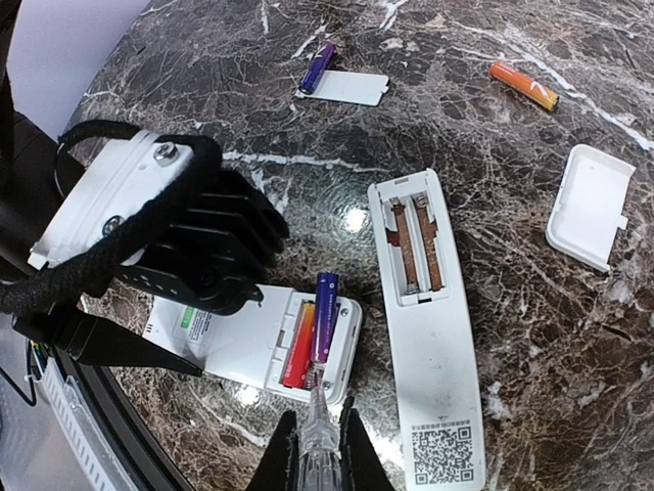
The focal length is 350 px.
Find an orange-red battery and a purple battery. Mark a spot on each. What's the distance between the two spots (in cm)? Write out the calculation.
Orange-red battery: pixel (512, 77), depth ≈ 15.7 cm
Purple battery: pixel (328, 280), depth ≈ 16.6 cm
Offset across the image ≈ 15.0 cm
Depth offset = 16.6 - 15.7 = 0.9 cm
Distance = √(offset across the image² + depth offset²) = √(15.0² + 0.9²) = 15.0 cm
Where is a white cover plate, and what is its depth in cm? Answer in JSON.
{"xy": [351, 87], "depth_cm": 21.0}
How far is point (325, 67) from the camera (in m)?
0.22
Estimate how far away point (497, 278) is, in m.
0.15
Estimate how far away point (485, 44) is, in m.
0.18
